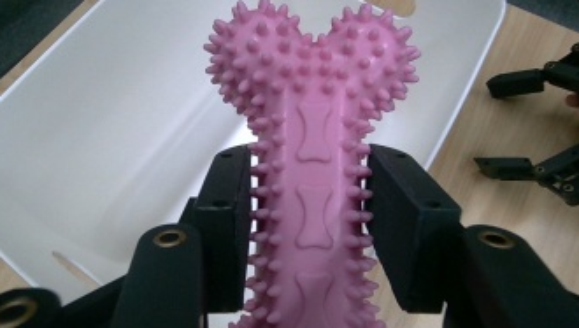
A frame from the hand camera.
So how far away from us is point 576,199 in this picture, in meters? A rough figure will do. Depth: 0.26 m.
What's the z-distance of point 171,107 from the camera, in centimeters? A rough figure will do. About 31 cm from the camera.
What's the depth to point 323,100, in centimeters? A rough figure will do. 8 cm, roughly.
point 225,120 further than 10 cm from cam Yes
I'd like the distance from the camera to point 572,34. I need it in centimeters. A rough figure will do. Roughly 38 cm.
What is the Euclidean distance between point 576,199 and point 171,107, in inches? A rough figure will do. Just about 12 in.
